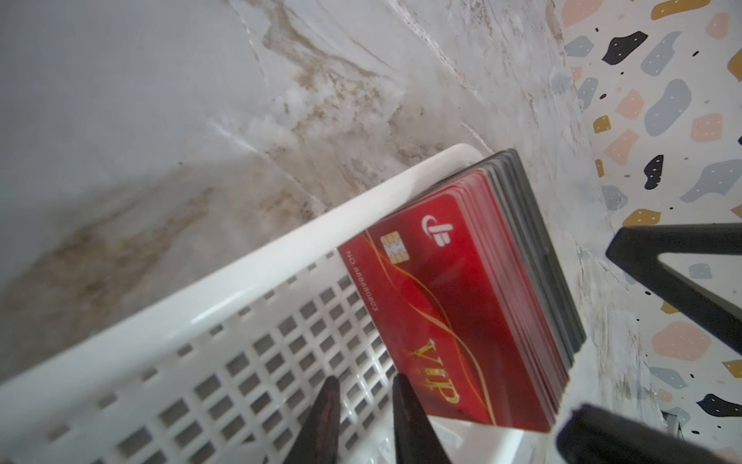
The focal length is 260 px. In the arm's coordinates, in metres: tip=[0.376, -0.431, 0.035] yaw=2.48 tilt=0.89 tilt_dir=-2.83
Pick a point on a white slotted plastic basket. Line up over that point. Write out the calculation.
White slotted plastic basket: pixel (194, 385)
Going straight down, the gripper lands at: (354, 383)
Offset right in the image ≈ -0.053 m
Offset up in the image ≈ 0.007 m
Image right, in the arm's axes = (cos(yaw), sin(yaw)) = (cos(2.48), sin(2.48)) = (-0.789, 0.614)
Image up, in the arm's axes = (-sin(yaw), cos(yaw)) = (-0.614, -0.789)
Move = offset right × image right + offset up × image up = -0.053 × (-0.789, 0.614) + 0.007 × (-0.614, -0.789) = (0.038, -0.038) m
New position = tip + move = (0.376, -0.431) + (0.038, -0.038) = (0.414, -0.469) m
Length of the move = √(0.038² + (-0.038)²) = 0.054 m
Already lined up (within 0.02 m)? 0.054 ≥ 0.02, so no
